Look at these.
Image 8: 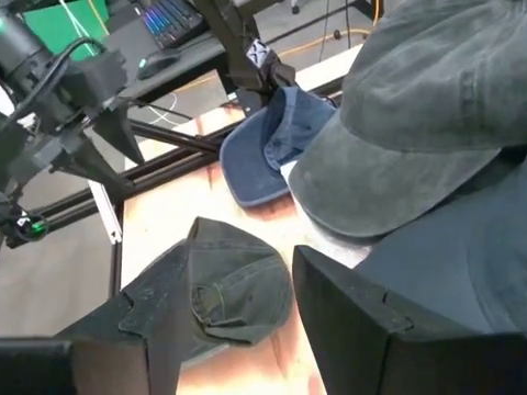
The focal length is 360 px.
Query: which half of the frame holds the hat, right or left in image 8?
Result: right
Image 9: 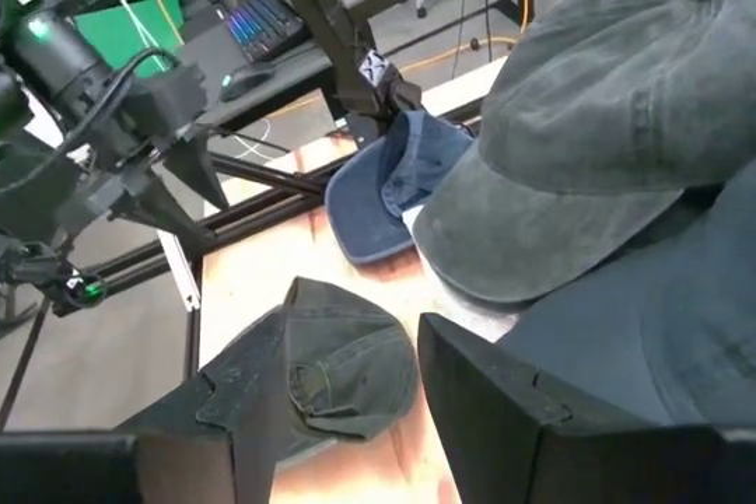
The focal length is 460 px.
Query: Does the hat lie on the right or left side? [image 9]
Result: right
